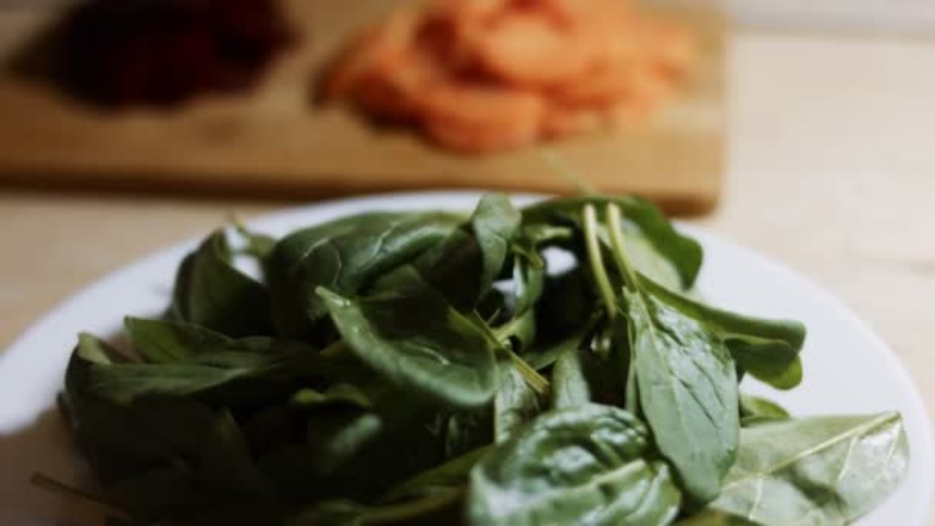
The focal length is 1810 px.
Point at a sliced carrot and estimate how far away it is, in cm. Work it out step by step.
Position in the image: (482, 117)
Edge pixels: (422, 113), (540, 120)
Apparent span = sqrt((540 - 422)^2 + (120 - 113)^2) = 118 px
Real span ≈ 4.6 cm
Depth = focal length * real span / apparent span = 1810 * 4.6 / 118 = 70.6 cm
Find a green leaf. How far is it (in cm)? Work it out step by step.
Position in the image: (678, 380)
Edge pixels: (611, 205), (718, 488)
Apparent span = sqrt((718 - 611)^2 + (488 - 205)^2) = 303 px
Real span ≈ 7.2 cm
Depth = focal length * real span / apparent span = 1810 * 7.2 / 303 = 43.0 cm
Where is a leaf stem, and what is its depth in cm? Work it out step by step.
Position in the image: (597, 260)
Edge pixels: (585, 205), (611, 319)
Apparent span = sqrt((611 - 585)^2 + (319 - 205)^2) = 117 px
Real span ≈ 3.0 cm
Depth = focal length * real span / apparent span = 1810 * 3.0 / 117 = 46.4 cm
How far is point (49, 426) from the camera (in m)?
0.472
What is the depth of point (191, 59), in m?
0.742
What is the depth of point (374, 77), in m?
0.730
